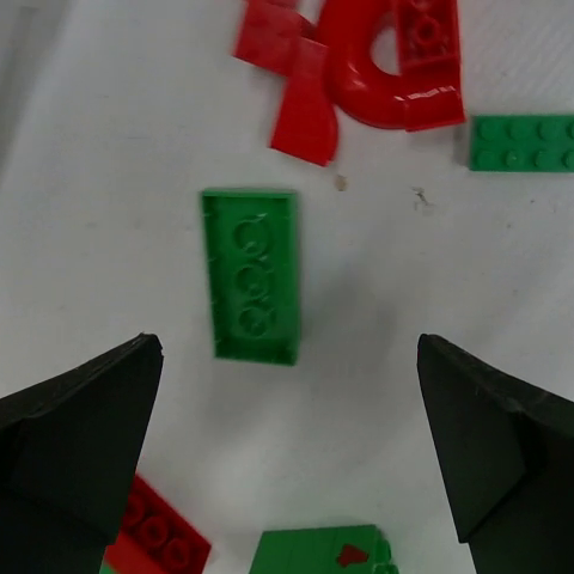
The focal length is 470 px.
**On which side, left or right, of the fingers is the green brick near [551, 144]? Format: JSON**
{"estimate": "right"}

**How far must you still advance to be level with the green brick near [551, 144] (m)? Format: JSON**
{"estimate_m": 0.033}

